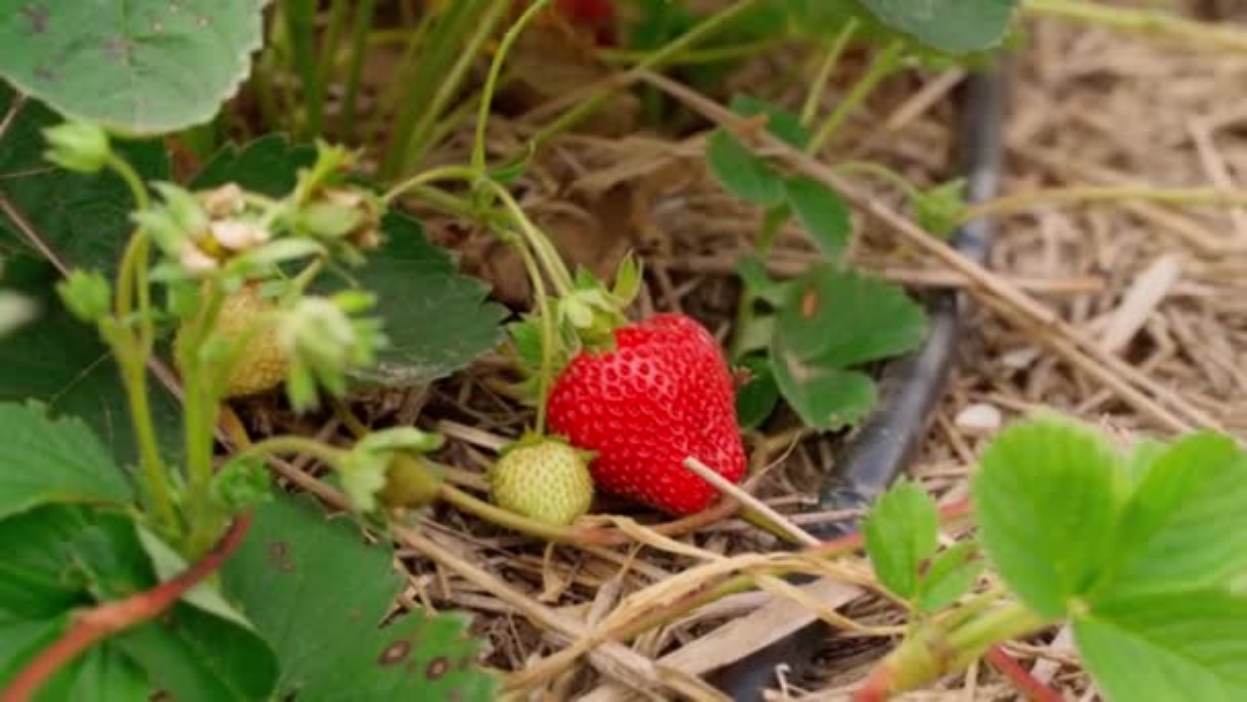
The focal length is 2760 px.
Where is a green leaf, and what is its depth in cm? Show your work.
Position in the image: (390, 271)
Opposite edges: (226, 148), (476, 358)
Size in pixels = sqrt((476 - 226)**2 + (358 - 148)**2) = 326 px
True size ~ 5.8 cm
Distance = focal length * true size / size in pixels = 2760 * 5.8 / 326 = 49.1 cm
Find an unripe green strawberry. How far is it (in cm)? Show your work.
Position in the image: (259, 343)
Opposite edges: (243, 288), (259, 393)
Size in pixels = sqrt((259 - 243)**2 + (393 - 288)**2) = 106 px
True size ~ 1.8 cm
Distance = focal length * true size / size in pixels = 2760 * 1.8 / 106 = 46.9 cm
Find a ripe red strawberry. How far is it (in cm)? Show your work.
Position in the image: (653, 413)
Opposite edges: (608, 352), (714, 499)
Size in pixels = sqrt((714 - 608)**2 + (499 - 352)**2) = 181 px
True size ~ 3.2 cm
Distance = focal length * true size / size in pixels = 2760 * 3.2 / 181 = 48.8 cm
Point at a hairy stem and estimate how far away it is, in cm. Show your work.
Position in the image: (858, 95)
Opposite edges: (809, 152), (901, 44)
Size in pixels = sqrt((901 - 809)**2 + (152 - 44)**2) = 142 px
True size ~ 3.0 cm
Distance = focal length * true size / size in pixels = 2760 * 3.0 / 142 = 58.3 cm
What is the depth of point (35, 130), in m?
0.479
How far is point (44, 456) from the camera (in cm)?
41.7
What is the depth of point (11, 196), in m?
0.479
